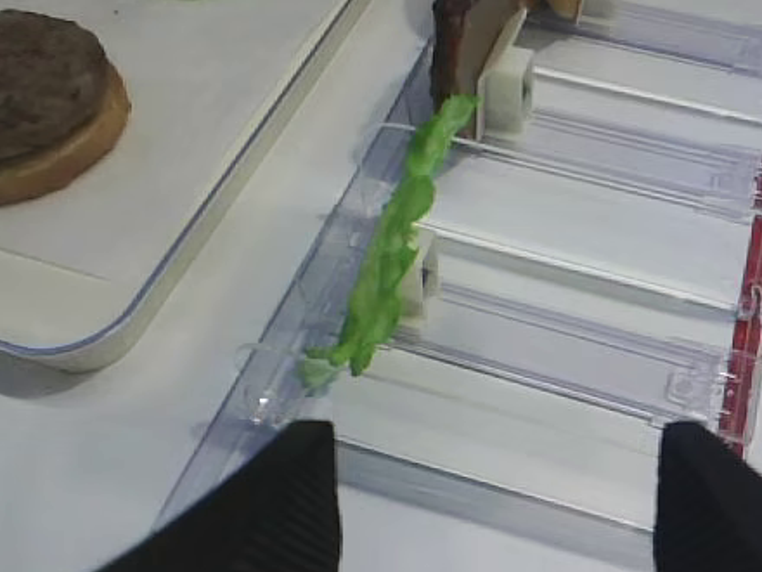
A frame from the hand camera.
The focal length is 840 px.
Distance from the fingertips to the patty at (23, 71): 343 millimeters.
